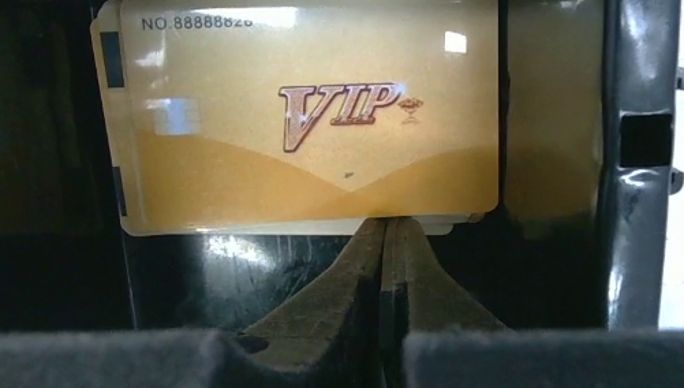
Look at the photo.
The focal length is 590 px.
Input: Would you say the spot at pixel <291, 282> or the spot at pixel <508, 196> is farther from the camera?
(A) the spot at pixel <508, 196>
(B) the spot at pixel <291, 282>
Output: B
Input: From this vantage point, how far off is the spot at pixel <48, 26>?
(A) 14.4 cm
(B) 6.6 cm
(C) 3.1 cm
(D) 31.0 cm
Output: A
Input: Can you tell me which is farther away, the spot at pixel <501, 271> or the spot at pixel <574, 148>?
(A) the spot at pixel <574, 148>
(B) the spot at pixel <501, 271>
Output: B
Input: How far does the spot at pixel <291, 282> sit from the spot at pixel <48, 26>?
(A) 8.7 cm
(B) 6.1 cm
Output: A
Input: From where this photo was taken, how far away is the spot at pixel <679, 160>?
(A) 15.1 cm
(B) 38.0 cm
(C) 9.5 cm
(D) 23.9 cm
Output: A
